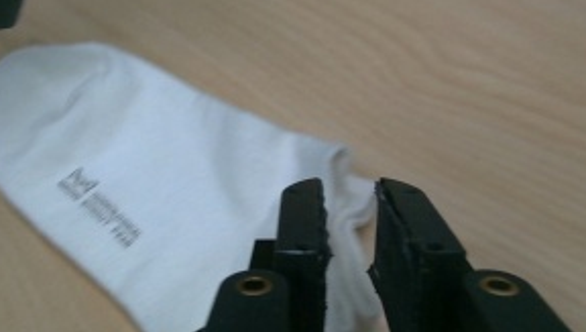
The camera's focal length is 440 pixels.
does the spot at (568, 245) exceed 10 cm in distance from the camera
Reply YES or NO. YES
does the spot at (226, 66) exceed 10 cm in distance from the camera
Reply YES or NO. YES
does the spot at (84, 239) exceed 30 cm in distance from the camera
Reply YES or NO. NO
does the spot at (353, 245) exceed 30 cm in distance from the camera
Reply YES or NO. NO
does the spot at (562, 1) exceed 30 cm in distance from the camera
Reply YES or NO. NO
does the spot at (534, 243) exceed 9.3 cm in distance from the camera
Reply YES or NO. YES
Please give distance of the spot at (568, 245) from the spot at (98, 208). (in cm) 16.9 cm
